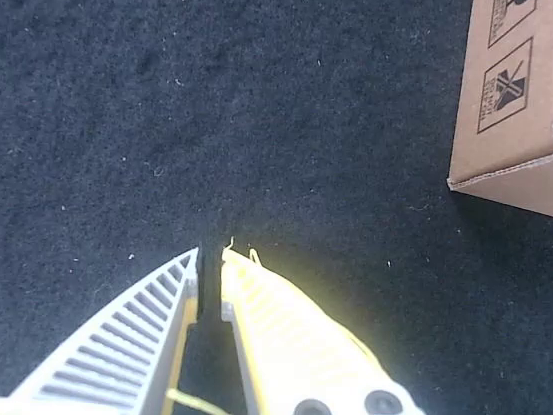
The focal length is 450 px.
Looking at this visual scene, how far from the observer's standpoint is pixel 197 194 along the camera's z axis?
175 millimetres

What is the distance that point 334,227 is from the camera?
0.177m

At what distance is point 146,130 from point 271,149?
0.167 feet

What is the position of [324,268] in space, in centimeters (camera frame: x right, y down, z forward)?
(1.8, 2.3, 17.3)

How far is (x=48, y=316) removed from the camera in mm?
163

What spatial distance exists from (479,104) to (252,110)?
8.6cm

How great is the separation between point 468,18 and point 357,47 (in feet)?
0.175

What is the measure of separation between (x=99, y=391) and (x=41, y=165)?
0.390 feet

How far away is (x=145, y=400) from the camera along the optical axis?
0.280ft

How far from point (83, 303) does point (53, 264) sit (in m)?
0.019

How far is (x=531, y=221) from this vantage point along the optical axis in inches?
7.33

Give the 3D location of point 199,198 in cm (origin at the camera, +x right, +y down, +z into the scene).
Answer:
(-3.0, -0.3, 17.5)

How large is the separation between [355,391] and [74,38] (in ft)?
0.580

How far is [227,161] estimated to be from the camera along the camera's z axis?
0.179 meters

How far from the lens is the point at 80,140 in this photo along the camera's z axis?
0.584 feet

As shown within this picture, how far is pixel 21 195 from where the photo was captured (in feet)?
0.563

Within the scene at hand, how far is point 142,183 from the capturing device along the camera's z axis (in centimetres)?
17.7

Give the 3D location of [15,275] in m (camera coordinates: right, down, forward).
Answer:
(-0.097, 0.025, 0.166)
